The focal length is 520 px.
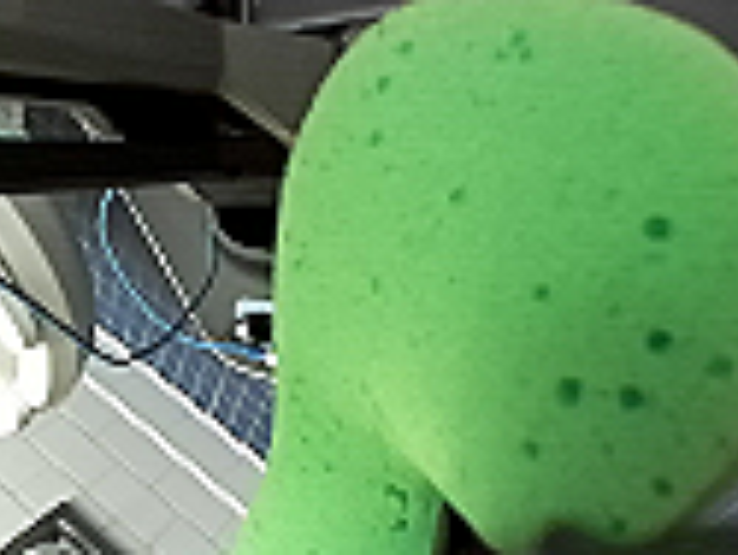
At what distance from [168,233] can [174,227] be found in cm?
1.3

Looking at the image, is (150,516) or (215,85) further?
(150,516)

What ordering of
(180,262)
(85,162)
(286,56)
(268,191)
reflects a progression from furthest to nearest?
1. (180,262)
2. (268,191)
3. (286,56)
4. (85,162)

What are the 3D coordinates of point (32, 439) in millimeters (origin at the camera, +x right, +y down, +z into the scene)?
(-648, 314, 1026)

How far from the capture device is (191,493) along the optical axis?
1043 mm

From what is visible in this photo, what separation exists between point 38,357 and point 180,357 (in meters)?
0.525

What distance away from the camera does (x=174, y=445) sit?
1.089 m

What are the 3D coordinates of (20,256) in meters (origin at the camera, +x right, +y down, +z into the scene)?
(-0.348, -0.021, 0.535)

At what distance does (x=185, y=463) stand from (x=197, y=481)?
0.045 meters

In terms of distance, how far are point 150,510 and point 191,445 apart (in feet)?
0.465

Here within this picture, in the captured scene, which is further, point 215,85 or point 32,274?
point 32,274

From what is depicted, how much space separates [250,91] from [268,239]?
21.6 cm

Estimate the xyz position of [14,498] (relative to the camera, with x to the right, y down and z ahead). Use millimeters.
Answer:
(-635, 398, 955)

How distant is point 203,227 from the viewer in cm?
50.3

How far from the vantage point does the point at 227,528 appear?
1022 millimetres

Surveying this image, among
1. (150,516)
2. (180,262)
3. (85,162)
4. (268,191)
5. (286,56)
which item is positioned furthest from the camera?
(150,516)

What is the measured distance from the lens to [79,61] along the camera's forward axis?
191mm

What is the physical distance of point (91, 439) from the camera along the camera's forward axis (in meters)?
1.053

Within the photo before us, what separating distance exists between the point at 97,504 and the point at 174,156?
3.211 ft

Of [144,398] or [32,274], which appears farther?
[144,398]

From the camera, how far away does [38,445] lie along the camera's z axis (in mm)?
1021

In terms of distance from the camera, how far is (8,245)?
0.532m

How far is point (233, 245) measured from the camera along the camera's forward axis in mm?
459
